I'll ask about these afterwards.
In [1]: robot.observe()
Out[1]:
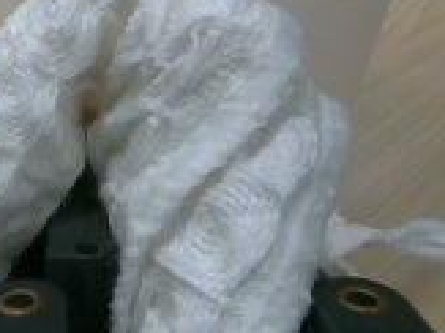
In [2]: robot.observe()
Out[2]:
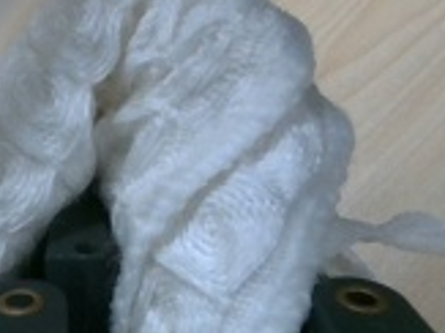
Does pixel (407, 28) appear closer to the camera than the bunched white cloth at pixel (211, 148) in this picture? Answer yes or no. No
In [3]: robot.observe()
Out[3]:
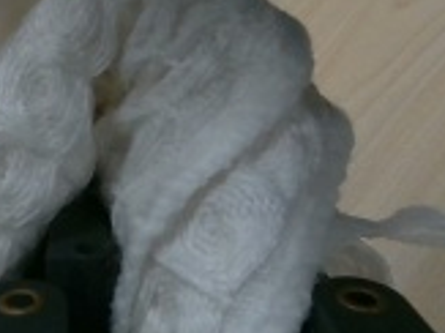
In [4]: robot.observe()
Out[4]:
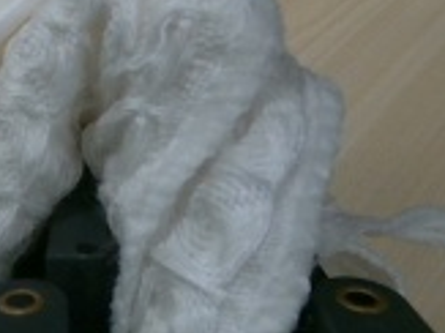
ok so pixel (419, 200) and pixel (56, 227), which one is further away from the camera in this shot The farther one is pixel (419, 200).
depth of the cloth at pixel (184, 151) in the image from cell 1 About 3.0 inches from the camera.
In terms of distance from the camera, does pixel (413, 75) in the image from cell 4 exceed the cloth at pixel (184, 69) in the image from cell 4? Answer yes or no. Yes
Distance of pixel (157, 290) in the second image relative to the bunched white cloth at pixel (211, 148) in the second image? Estimated: 0.8 inches.
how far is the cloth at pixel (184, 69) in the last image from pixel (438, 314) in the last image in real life That's roughly 6.5 inches.
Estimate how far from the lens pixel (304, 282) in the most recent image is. It's roughly 3.1 inches from the lens.
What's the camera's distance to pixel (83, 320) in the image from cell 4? Roughly 3.0 inches from the viewpoint.
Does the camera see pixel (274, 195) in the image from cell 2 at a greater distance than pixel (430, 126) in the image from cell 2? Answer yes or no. No
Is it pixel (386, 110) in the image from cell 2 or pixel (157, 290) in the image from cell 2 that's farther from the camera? Pixel (386, 110) in the image from cell 2 is more distant.
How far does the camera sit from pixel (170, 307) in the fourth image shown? Approximately 2.9 inches.
